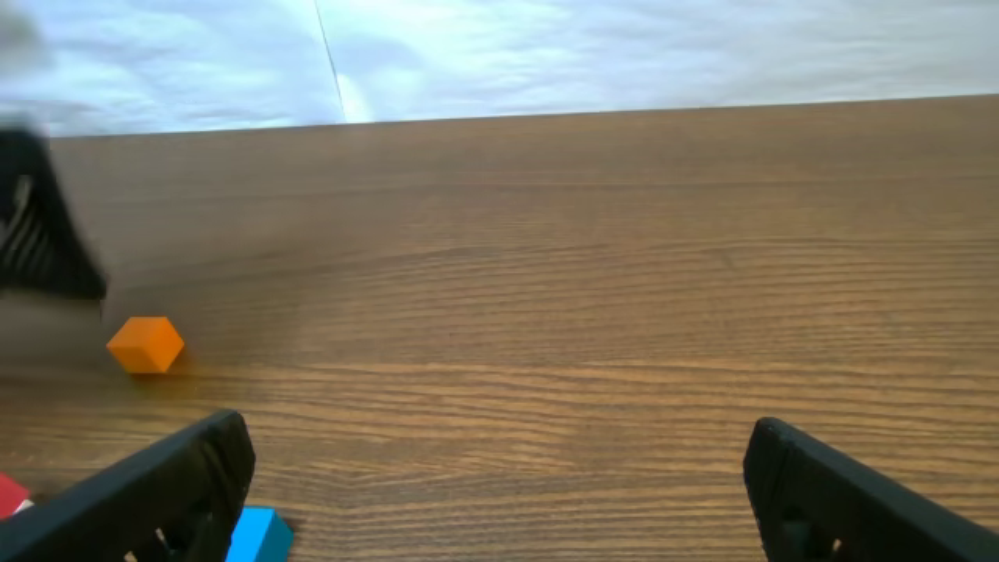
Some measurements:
| width of the orange cube located at (x=147, y=344) in scene | 4.1 centimetres |
| the blue cube located at (x=255, y=536) camera depth | 21.7 centimetres |
